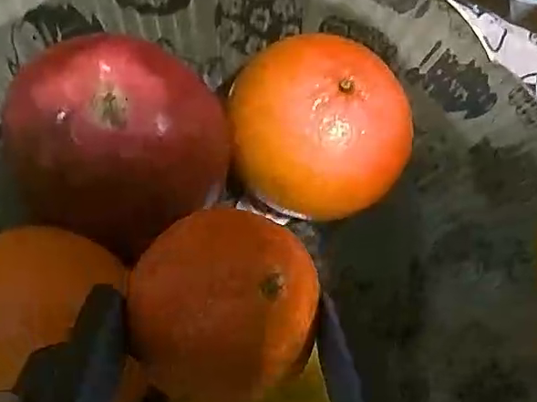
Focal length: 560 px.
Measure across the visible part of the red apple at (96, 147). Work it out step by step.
Real span ≈ 6.4 cm
Edges: (25, 204), (194, 71)
Span in the image = sqrt((194 - 25)^2 + (204 - 71)^2) = 215 px
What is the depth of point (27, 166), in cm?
15.3
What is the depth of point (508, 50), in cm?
26.1
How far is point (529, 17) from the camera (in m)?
0.41
